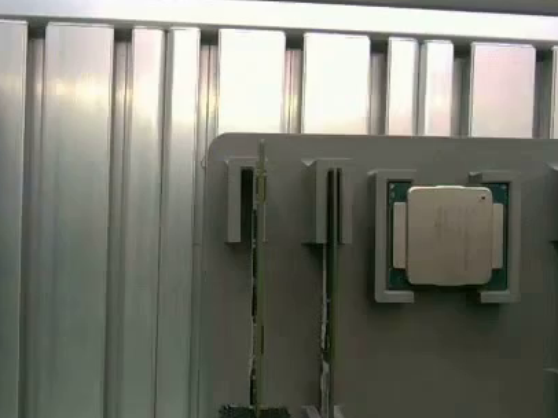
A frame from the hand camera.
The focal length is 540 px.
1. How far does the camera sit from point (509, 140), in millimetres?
Close to 262 mm.
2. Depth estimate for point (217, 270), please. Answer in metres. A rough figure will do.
Maybe 0.24 m.
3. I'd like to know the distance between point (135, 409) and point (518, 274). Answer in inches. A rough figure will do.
roughly 7 in
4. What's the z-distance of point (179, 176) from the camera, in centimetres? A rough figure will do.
Roughly 25 cm from the viewpoint.
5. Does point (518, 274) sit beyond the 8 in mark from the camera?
yes
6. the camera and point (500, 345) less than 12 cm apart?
no
